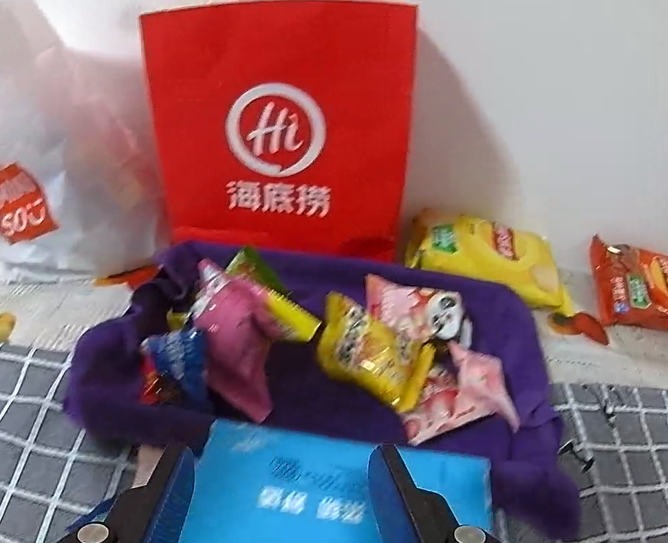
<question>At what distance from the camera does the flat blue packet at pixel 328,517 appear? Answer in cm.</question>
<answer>17.0 cm.</answer>
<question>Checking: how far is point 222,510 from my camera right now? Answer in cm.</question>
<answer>17.0 cm.</answer>
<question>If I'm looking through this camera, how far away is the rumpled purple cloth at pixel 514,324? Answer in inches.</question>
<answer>13.7 in.</answer>
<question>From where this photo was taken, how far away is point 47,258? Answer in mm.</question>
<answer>386 mm.</answer>
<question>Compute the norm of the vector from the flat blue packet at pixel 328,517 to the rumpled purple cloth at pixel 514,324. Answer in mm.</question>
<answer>249 mm.</answer>
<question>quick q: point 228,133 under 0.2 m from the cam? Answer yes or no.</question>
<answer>No.</answer>
